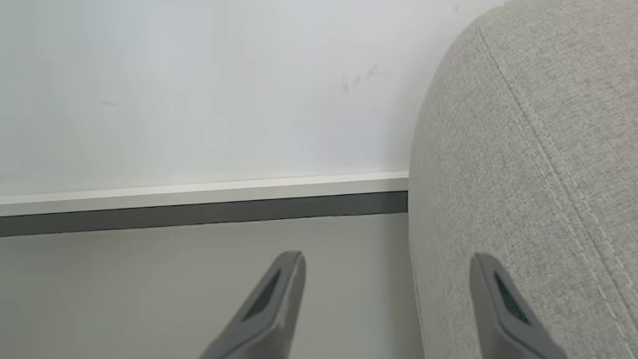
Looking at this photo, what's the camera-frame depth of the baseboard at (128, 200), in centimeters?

59.7 cm

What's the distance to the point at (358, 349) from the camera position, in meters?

0.443 m

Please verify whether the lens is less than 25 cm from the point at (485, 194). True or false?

True

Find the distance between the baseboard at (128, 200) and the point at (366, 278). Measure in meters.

0.330 m

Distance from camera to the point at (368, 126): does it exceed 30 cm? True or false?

True

